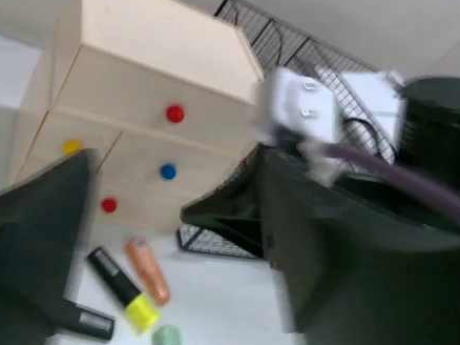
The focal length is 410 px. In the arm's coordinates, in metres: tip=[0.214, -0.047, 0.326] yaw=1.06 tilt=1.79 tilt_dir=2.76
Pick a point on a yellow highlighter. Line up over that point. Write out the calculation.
Yellow highlighter: pixel (142, 313)
Where the gripper would land: below the picture
Gap right in the picture ≈ 0.124 m
Gap up in the picture ≈ 0.118 m
Picture right, in the arm's axes = (cos(yaw), sin(yaw)) = (cos(1.06), sin(1.06)) = (0.489, 0.872)
Picture up, in the arm's axes = (-sin(yaw), cos(yaw)) = (-0.872, 0.489)
Move = gap right * picture right + gap up * picture up = 0.124 * (0.489, 0.872) + 0.118 * (-0.872, 0.489) = (-0.042, 0.166) m
New position = tip + move = (0.214, -0.047) + (-0.042, 0.166) = (0.172, 0.119) m
Length of the move = sqrt((-0.042)^2 + 0.166^2) = 0.171 m
Already lined up (within 0.02 m)? 0.171 >= 0.02, so no
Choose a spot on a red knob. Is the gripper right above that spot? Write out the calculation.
Red knob: pixel (174, 112)
Where the gripper would land: below the picture
Gap right in the picture ≈ 0.059 m
Gap up in the picture ≈ 0.216 m
Picture right, in the arm's axes = (cos(yaw), sin(yaw)) = (cos(1.06), sin(1.06)) = (0.489, 0.872)
Picture up, in the arm's axes = (-sin(yaw), cos(yaw)) = (-0.872, 0.489)
Move = gap right * picture right + gap up * picture up = 0.059 * (0.489, 0.872) + 0.216 * (-0.872, 0.489) = (-0.160, 0.157) m
New position = tip + move = (0.214, -0.047) + (-0.160, 0.157) = (0.054, 0.110) m
Length of the move = sqrt((-0.160)^2 + 0.157^2) = 0.224 m
Lined up (within 0.02 m)? 0.224 >= 0.02, so no
